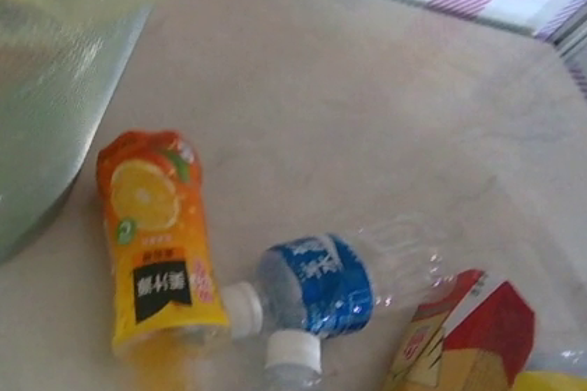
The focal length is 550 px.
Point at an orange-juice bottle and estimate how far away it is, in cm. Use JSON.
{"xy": [171, 323], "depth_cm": 26.5}
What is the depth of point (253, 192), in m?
0.410
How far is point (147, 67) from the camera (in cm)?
43.5
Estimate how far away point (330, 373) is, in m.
0.355
